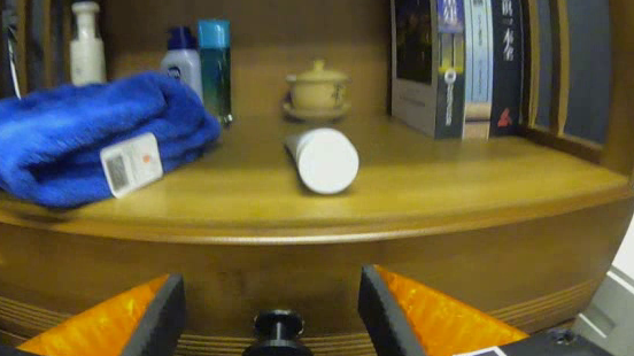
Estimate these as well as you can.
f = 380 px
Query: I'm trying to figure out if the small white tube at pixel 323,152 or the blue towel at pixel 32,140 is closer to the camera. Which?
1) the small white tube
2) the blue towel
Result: 2)
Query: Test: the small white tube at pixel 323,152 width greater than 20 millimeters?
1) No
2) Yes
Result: 2)
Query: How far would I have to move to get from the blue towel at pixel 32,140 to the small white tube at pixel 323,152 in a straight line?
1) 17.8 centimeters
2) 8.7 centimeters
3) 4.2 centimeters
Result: 1)
